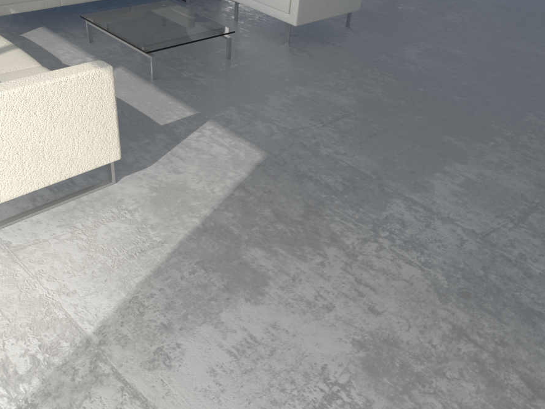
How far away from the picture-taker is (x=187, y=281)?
82.1 inches

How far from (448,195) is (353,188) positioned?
48 centimetres

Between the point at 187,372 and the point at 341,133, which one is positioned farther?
the point at 341,133

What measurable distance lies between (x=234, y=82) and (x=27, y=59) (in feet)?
4.25

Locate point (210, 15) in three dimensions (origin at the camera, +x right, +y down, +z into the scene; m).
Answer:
(-0.52, -1.58, 4.59)

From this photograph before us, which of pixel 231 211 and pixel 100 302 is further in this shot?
pixel 231 211

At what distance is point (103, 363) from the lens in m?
1.76

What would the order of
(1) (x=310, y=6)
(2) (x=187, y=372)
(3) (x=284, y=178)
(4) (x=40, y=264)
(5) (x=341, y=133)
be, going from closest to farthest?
1. (2) (x=187, y=372)
2. (4) (x=40, y=264)
3. (3) (x=284, y=178)
4. (5) (x=341, y=133)
5. (1) (x=310, y=6)

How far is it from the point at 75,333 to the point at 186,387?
0.44 metres

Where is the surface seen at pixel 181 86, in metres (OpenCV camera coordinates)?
(-0.57, -0.74, 3.44)

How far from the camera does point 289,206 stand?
8.27ft

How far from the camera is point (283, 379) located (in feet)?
5.79

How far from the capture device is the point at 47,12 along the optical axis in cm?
430

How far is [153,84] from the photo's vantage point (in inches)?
135

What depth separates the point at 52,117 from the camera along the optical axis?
6.88 ft

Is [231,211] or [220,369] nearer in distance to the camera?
[220,369]

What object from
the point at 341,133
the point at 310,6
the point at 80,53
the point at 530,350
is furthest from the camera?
the point at 310,6

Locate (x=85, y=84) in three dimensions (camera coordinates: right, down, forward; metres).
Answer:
(-0.72, -0.47, 2.13)

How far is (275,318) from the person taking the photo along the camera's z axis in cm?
197

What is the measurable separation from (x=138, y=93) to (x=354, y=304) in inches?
78.0

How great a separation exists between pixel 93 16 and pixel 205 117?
131 centimetres

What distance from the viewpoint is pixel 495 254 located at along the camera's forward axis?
2.37 metres

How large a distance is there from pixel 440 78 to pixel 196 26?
1.78 m
